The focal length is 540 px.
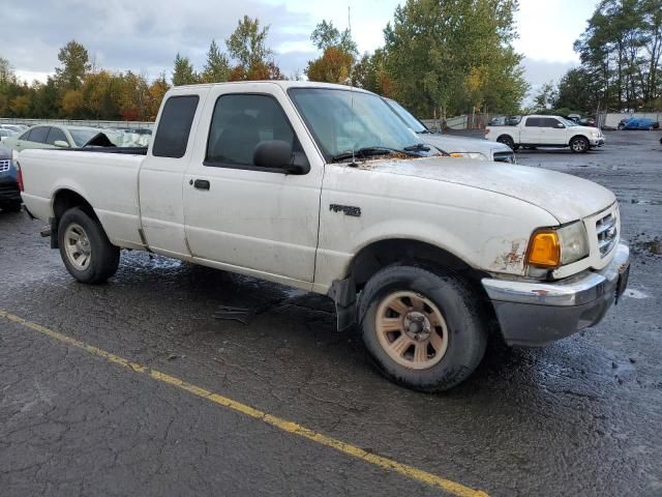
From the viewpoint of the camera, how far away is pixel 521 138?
1059 inches

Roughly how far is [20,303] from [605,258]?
495 cm

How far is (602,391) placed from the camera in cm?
348

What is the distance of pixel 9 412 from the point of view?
3.21 meters

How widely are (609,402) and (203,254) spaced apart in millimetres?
3128

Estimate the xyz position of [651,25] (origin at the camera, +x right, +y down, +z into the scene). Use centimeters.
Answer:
(4328, -3013, 7356)

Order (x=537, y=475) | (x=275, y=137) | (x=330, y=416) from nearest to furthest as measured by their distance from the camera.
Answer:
(x=537, y=475) < (x=330, y=416) < (x=275, y=137)

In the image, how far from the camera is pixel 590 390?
11.5ft

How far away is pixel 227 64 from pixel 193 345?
5046cm

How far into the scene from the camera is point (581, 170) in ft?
58.9

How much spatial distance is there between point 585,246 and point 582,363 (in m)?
1.17

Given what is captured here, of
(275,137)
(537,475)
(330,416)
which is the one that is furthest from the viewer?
(275,137)

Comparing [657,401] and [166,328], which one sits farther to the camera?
[166,328]

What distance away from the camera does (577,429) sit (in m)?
3.06

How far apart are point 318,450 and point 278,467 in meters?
0.24

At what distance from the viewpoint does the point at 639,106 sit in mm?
74312

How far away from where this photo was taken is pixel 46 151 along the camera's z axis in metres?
5.75

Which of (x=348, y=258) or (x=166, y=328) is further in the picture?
(x=166, y=328)

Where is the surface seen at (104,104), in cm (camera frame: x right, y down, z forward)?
(-2707, -1728, 6519)

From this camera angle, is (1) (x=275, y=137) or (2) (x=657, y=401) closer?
(2) (x=657, y=401)

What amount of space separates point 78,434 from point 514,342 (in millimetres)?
2486

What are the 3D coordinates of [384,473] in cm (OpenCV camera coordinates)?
(26, 110, 267)

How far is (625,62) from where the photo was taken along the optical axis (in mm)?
77375
